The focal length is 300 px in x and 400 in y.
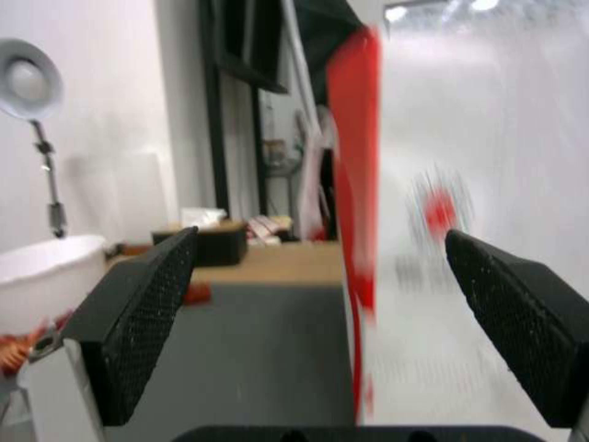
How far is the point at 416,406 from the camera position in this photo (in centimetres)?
23.4

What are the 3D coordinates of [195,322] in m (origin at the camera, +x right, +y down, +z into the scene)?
(-0.184, 0.139, 0.552)

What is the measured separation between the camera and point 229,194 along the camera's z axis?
1063 millimetres

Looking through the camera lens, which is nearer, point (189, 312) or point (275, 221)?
point (189, 312)

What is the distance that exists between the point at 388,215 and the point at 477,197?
5.8 centimetres

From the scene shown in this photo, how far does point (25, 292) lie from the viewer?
1.705 feet

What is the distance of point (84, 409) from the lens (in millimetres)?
59

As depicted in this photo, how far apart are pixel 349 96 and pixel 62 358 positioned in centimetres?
21.1

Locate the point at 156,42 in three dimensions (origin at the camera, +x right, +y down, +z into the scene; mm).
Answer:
(-389, -381, 833)

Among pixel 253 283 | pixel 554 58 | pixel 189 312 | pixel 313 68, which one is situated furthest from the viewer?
pixel 313 68

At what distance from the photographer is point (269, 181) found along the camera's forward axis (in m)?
1.86

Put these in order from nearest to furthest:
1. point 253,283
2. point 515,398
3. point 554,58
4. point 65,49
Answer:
point 554,58 → point 515,398 → point 253,283 → point 65,49

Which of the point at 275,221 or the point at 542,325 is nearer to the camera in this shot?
the point at 542,325

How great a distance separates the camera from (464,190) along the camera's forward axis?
199 millimetres

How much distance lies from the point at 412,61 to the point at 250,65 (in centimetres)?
89.3

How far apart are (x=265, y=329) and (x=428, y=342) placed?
339 millimetres

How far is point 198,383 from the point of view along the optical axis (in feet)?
1.36

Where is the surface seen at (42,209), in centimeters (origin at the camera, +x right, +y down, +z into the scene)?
(-83.4, -3.3, 97.9)

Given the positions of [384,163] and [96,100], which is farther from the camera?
[96,100]

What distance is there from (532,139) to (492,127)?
24mm

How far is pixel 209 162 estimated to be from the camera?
3.626 feet

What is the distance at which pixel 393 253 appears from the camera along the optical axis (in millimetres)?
216
